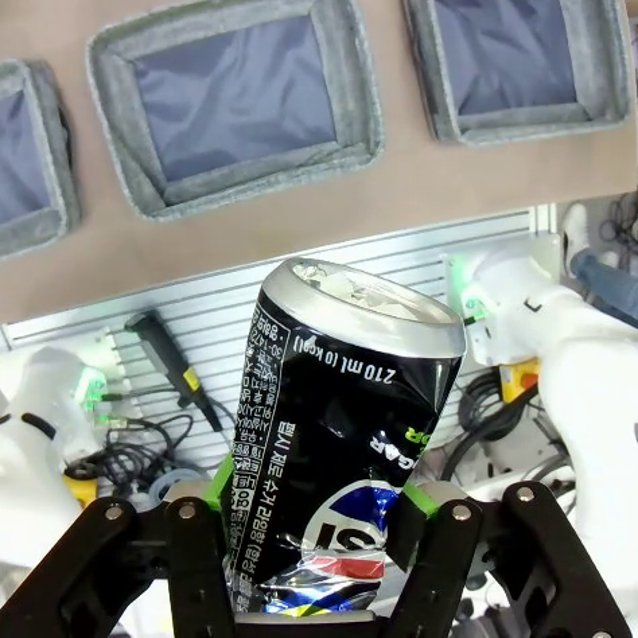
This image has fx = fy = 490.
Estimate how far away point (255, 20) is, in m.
0.48
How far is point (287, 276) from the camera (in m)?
0.11
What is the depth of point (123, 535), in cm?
9.9
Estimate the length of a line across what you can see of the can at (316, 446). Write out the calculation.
Real span ≈ 4.2 cm
Edges: (237, 420), (408, 477)
Apparent span = √((408 - 237)² + (477 - 420)²) = 180 px
